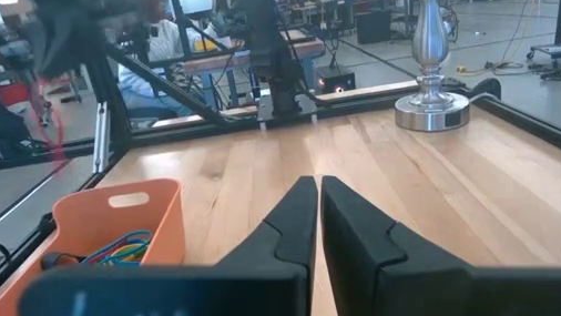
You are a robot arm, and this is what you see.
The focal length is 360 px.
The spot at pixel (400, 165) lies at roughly 20.8 inches from the camera.
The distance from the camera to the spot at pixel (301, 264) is 2.4 inches.
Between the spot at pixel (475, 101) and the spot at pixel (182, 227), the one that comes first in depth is the spot at pixel (182, 227).
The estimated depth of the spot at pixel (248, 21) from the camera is 26.2 inches.
